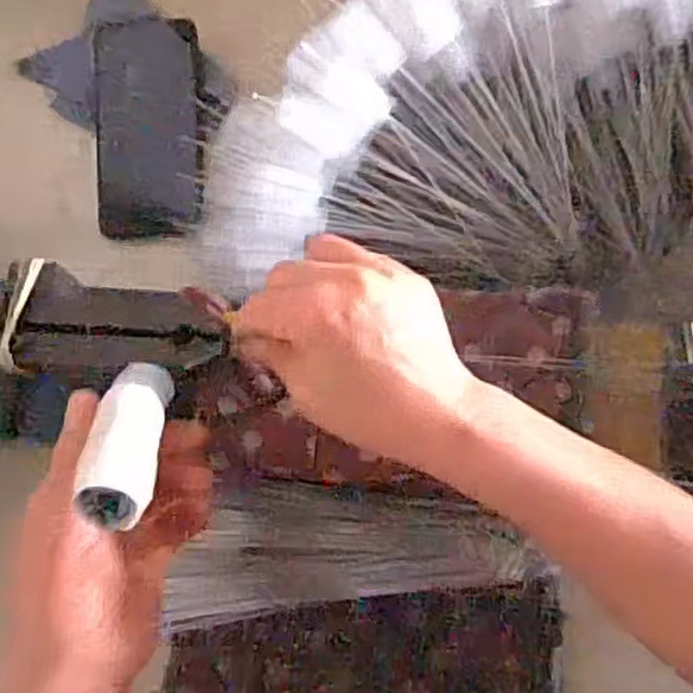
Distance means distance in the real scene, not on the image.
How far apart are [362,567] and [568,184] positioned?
28.2 cm

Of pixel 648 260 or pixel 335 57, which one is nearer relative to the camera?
pixel 335 57

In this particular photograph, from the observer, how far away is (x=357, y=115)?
41.8 cm

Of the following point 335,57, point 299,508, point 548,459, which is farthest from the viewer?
point 299,508

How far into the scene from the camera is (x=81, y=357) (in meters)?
0.394

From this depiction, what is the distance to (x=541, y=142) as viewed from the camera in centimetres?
46.9

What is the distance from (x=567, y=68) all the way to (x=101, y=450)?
35.2 centimetres

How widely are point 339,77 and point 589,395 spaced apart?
237 millimetres

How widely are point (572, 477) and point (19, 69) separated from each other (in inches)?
20.68

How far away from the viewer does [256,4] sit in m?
0.676

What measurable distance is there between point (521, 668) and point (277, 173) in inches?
12.57

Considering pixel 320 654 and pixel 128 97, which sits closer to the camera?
pixel 320 654

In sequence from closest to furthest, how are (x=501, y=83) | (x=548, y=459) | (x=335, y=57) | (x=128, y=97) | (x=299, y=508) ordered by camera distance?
(x=548, y=459) < (x=335, y=57) < (x=501, y=83) < (x=299, y=508) < (x=128, y=97)

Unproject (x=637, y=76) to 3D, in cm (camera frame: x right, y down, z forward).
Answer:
(18.5, -17.2, 46.8)

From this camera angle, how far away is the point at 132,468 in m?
0.278

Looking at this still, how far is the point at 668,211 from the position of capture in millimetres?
504

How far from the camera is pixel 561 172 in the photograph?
0.481 metres

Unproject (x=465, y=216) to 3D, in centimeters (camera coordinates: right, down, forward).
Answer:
(7.5, -8.2, 46.8)

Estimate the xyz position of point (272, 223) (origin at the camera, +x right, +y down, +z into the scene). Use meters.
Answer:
(-0.042, -0.070, 0.431)

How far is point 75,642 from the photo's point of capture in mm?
313

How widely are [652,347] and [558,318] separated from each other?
0.063 m

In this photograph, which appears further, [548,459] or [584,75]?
[584,75]

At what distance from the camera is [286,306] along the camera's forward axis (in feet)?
1.080
